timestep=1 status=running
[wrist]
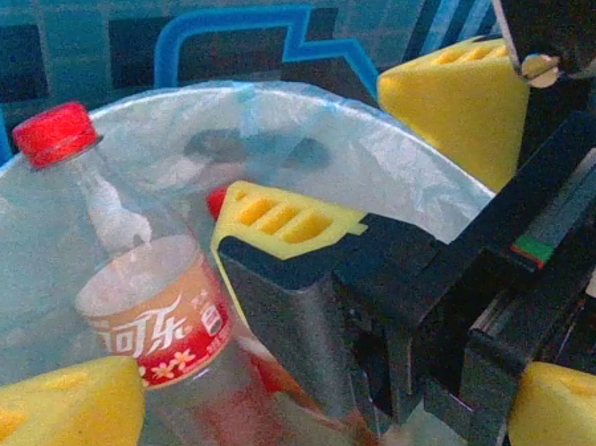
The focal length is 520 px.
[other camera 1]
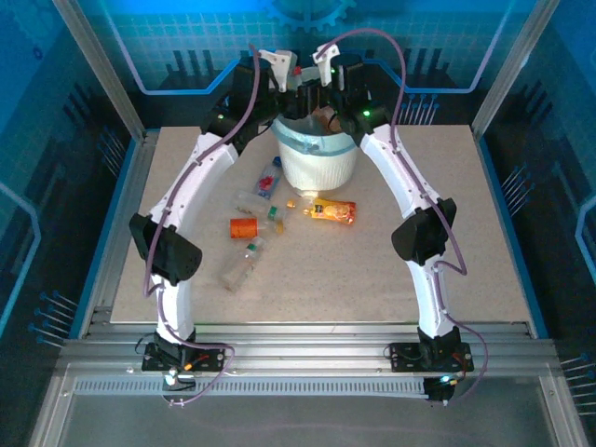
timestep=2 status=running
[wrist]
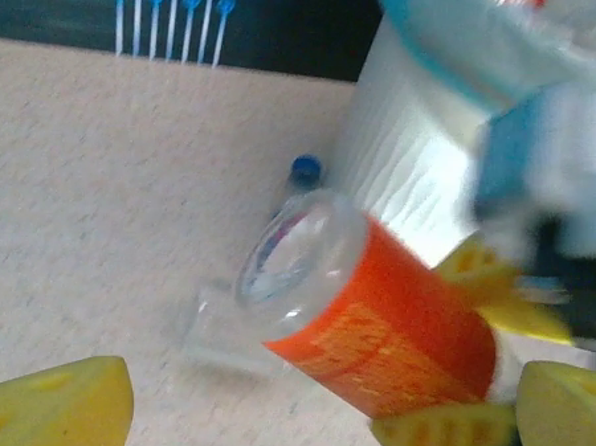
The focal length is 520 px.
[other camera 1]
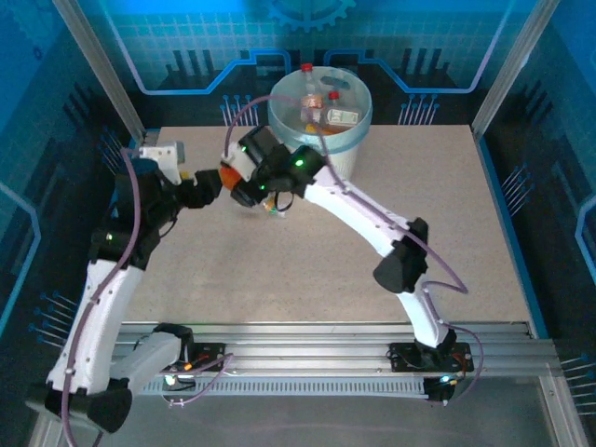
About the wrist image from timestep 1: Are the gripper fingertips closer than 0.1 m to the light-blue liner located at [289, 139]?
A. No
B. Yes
A.
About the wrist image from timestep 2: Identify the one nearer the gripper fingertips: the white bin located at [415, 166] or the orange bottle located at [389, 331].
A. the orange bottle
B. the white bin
A.
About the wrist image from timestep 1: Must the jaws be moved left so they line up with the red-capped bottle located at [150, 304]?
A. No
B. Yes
B.
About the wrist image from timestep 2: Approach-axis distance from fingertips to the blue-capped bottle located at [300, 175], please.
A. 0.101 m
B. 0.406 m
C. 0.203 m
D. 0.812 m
B.
